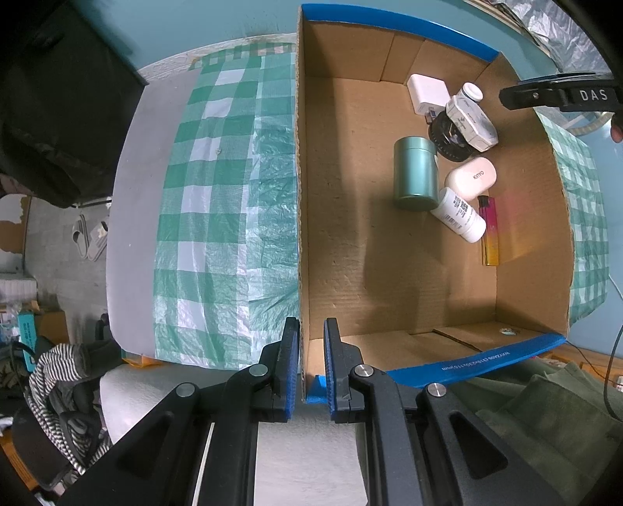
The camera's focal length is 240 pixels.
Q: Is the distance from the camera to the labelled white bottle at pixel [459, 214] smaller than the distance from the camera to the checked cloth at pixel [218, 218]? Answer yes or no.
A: Yes.
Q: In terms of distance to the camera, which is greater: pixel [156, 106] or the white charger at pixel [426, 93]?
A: pixel [156, 106]
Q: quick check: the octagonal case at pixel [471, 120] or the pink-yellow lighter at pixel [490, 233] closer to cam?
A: octagonal case
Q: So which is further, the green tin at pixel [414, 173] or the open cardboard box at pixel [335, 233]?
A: open cardboard box
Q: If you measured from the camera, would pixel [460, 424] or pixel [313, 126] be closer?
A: pixel [460, 424]
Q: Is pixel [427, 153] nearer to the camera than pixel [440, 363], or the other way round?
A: pixel [440, 363]
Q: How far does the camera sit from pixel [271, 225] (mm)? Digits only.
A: 222
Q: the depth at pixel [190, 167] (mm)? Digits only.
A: 225
